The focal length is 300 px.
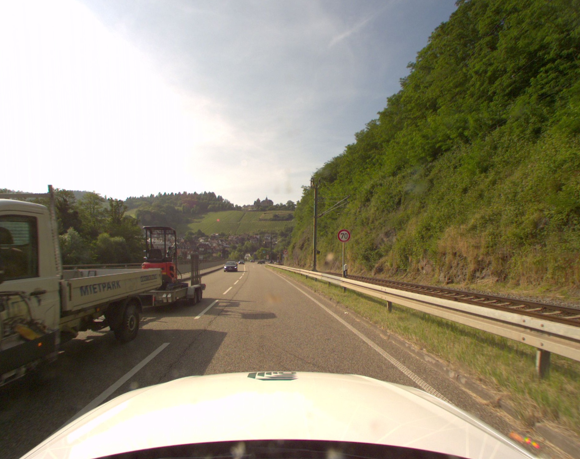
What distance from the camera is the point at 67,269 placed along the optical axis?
3.43 meters

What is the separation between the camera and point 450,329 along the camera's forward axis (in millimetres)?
5218

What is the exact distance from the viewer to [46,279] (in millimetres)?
3373

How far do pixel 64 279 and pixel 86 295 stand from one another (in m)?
0.64

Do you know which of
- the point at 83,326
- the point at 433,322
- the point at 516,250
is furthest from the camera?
the point at 516,250

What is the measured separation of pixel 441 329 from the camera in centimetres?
521

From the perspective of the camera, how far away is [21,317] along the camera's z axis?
295 centimetres

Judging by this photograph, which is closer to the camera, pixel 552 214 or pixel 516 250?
pixel 552 214

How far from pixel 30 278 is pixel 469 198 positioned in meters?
23.3

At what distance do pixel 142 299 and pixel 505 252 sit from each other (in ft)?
57.1

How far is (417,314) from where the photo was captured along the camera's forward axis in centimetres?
662

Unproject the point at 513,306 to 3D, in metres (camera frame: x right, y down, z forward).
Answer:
(7.56, 2.61, 10.53)

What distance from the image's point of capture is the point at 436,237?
70.0 ft

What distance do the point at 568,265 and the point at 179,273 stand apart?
15312 mm

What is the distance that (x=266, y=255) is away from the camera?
73.6 metres

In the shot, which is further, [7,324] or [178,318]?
[178,318]

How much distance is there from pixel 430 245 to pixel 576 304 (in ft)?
39.5

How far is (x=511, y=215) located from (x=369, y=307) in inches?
518

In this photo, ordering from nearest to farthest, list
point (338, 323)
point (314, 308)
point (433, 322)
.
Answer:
point (433, 322), point (338, 323), point (314, 308)

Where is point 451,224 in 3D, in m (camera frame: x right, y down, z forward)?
(10.67, -0.23, 20.84)

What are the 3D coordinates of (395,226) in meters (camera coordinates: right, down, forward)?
(10.52, -0.14, 31.21)

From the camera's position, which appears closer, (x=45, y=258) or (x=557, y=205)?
(x=45, y=258)

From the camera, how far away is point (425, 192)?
2914 centimetres
